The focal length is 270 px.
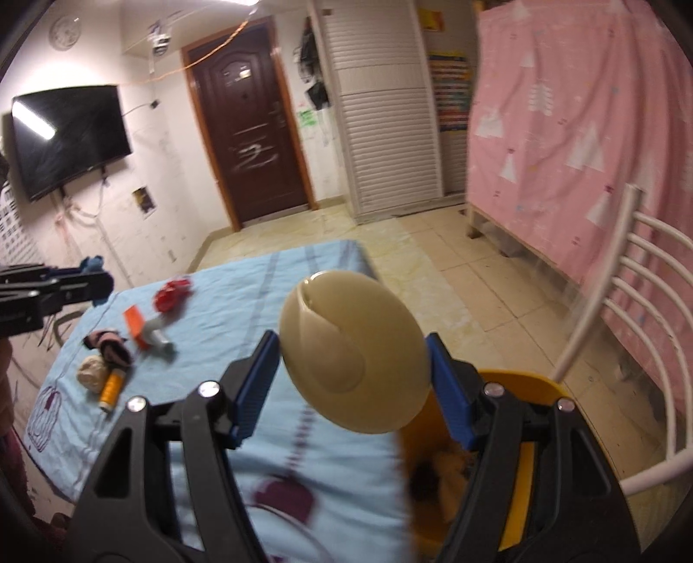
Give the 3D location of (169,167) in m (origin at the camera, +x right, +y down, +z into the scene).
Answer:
(-1.575, -0.913, 1.790)

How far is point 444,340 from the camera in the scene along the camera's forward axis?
106.5 centimetres

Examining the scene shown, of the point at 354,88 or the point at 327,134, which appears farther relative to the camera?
the point at 327,134

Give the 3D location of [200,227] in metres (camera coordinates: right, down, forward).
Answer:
(-1.476, -0.446, 2.291)

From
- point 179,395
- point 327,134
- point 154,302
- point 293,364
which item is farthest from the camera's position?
point 327,134

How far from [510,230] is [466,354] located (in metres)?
0.688

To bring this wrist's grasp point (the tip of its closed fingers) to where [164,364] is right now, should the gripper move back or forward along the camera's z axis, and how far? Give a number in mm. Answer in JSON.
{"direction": "forward", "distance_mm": 90}

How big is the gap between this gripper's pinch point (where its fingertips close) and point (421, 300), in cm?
121.4

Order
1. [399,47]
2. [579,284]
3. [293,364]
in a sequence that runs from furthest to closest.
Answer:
[399,47] → [579,284] → [293,364]

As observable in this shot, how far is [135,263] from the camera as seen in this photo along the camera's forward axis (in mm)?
1242

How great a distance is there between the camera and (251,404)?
0.076 meters

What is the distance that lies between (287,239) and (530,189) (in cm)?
176.8

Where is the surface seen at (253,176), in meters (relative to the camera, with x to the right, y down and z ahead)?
(-0.932, -0.923, 2.303)

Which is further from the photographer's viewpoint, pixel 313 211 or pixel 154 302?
pixel 313 211

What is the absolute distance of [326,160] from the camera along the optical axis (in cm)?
231.7

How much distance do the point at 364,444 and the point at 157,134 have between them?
2.502m

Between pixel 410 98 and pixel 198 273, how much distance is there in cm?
187.6

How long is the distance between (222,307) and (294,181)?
92.67 inches

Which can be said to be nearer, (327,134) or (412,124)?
(412,124)

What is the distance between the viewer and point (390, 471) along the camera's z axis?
0.412 ft

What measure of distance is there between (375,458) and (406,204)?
2.069 m

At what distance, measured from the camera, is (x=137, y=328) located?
0.241 metres

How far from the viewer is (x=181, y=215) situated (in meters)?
1.956

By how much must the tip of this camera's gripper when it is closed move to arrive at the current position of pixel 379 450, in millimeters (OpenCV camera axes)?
(16, 73, 9)

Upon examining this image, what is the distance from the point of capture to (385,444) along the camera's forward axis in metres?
0.142

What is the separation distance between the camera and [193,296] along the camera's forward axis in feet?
1.031

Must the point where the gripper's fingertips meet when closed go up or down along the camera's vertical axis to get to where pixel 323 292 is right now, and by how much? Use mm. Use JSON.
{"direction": "up", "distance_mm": 29}
